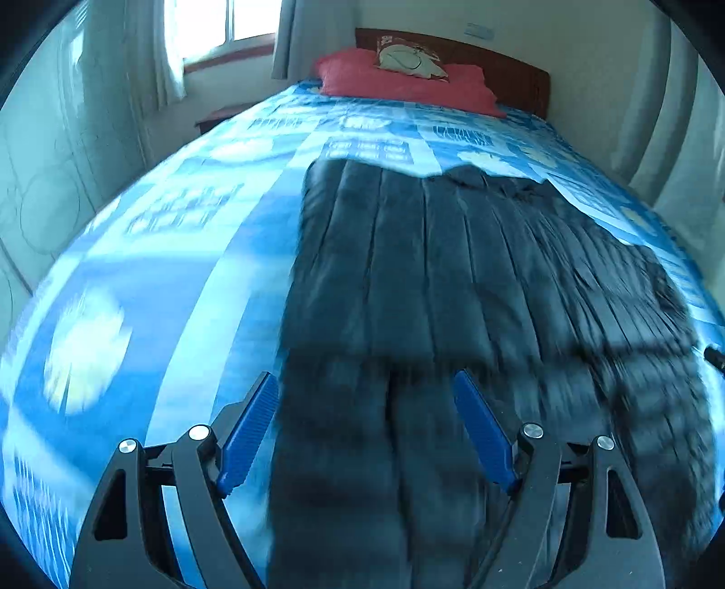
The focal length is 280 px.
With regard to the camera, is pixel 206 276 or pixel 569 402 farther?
pixel 206 276

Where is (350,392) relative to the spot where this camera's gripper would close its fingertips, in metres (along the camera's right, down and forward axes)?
(-0.008, 0.009, 0.002)

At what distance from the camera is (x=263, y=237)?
0.251 meters

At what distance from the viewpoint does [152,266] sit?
0.707ft

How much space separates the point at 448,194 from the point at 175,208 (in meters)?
0.340

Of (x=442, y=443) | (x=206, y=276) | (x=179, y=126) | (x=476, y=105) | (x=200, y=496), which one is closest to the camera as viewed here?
(x=200, y=496)

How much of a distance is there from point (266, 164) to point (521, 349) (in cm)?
41.9

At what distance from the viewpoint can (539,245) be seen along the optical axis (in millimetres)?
237

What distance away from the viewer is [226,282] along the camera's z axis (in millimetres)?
210

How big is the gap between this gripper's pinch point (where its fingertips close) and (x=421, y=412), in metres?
0.034

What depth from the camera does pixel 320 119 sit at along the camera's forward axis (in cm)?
59.0

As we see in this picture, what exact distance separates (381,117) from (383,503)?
800 millimetres

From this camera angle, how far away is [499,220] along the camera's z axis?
24.7cm

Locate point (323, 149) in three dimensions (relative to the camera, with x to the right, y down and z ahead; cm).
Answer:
(-7.5, -26.8, 42.7)

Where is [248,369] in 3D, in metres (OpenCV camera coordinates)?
(-0.076, 0.042, 0.163)

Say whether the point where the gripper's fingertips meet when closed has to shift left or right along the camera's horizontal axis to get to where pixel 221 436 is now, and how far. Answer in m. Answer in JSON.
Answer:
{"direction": "left", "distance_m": 0.043}

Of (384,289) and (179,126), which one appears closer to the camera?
(384,289)

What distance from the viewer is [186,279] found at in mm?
209

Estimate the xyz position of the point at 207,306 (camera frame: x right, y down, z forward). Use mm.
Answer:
(-125, 2, 193)

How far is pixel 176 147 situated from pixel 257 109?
129.5 cm

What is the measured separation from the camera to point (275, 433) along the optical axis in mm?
130

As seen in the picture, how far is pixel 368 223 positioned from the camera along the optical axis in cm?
21.1

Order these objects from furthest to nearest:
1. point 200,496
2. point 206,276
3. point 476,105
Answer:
point 476,105
point 206,276
point 200,496

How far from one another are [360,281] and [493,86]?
1.620 meters

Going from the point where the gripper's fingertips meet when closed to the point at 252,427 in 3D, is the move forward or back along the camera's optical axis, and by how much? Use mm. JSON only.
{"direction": "back", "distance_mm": 49}

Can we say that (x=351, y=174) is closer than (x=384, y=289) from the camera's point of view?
No

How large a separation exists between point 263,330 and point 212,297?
0.194ft
